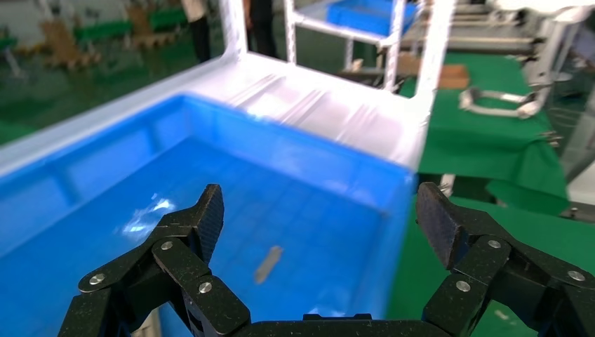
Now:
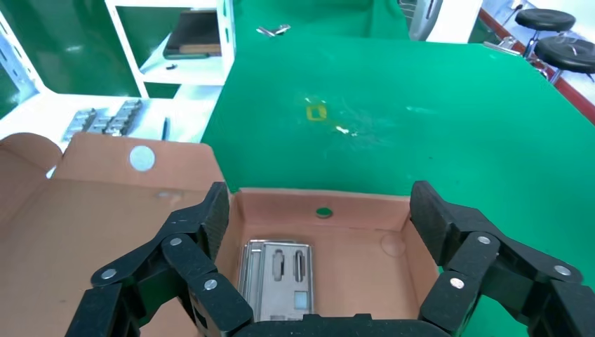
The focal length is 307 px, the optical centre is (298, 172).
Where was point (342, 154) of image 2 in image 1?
out of view
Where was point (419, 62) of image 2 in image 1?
[578, 249]
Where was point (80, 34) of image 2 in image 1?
hidden
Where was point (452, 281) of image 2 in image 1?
on the gripper
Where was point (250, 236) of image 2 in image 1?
out of view
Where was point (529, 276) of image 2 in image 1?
on the gripper
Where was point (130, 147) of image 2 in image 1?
hidden
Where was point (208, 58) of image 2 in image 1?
hidden
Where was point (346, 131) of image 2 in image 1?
[501, 316]
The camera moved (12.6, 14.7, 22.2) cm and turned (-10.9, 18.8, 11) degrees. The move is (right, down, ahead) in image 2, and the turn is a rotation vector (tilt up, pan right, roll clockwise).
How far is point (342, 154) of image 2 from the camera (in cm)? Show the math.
Match in image 1: out of view, so can't triangulate
Depth by eye ≈ 41.3 cm
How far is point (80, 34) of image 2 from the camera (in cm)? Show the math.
Match in image 1: hidden, so can't triangulate
Depth by eye ≈ 188.0 cm
